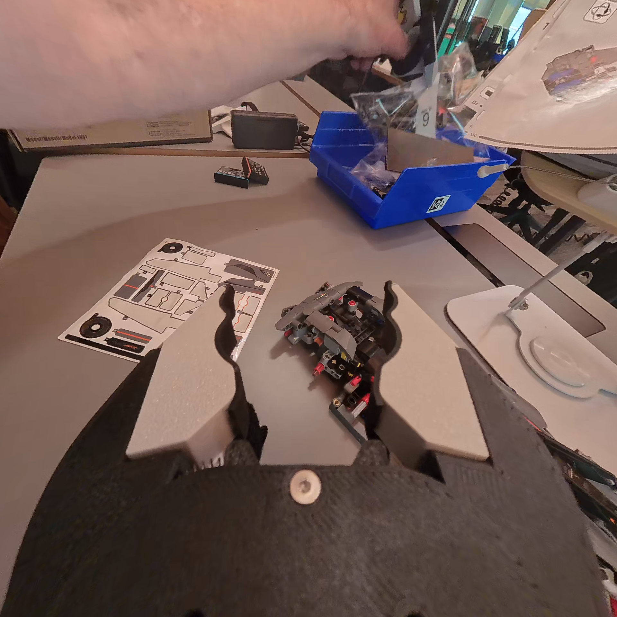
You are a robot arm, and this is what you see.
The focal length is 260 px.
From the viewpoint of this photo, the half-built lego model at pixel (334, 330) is 22.2 centimetres away.
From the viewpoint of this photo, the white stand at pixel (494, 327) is 32.0 centimetres away.
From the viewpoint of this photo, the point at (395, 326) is 9.9 centimetres away.
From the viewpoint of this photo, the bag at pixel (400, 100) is 42.0 centimetres away.
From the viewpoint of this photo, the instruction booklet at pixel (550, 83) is 20.8 centimetres away.
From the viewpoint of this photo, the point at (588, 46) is 20.3 centimetres away.
